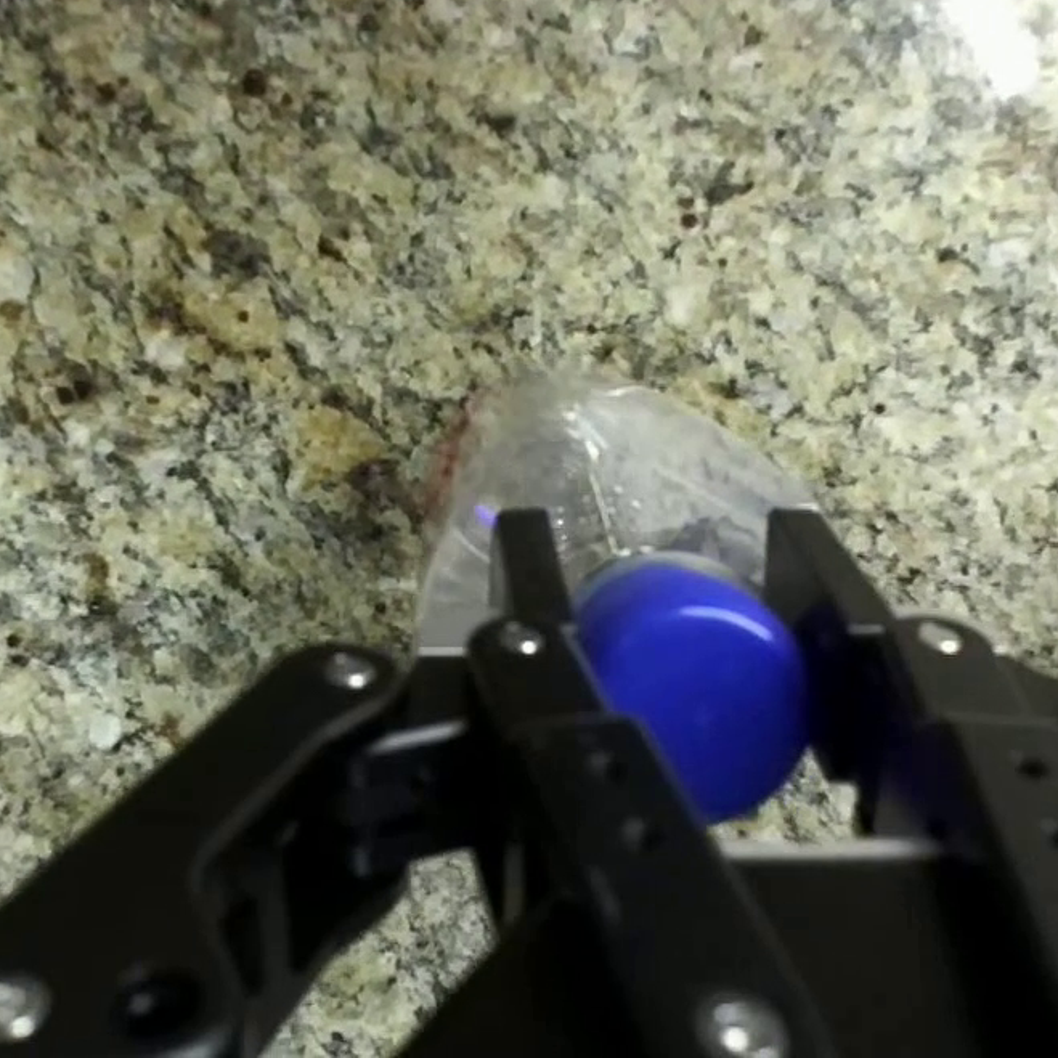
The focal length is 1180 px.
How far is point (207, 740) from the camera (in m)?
0.11
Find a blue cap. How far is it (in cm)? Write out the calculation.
Location: (695, 662)
Edge pixels: (613, 568), (789, 772)
Apparent span = sqrt((789 - 613)**2 + (772 - 568)**2) = 269 px
Actual span ~ 3.3 cm
Depth = focal length * actual span / apparent span = 1180 * 3.3 / 269 = 14.5 cm
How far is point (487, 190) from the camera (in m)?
0.31
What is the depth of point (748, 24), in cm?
31.2
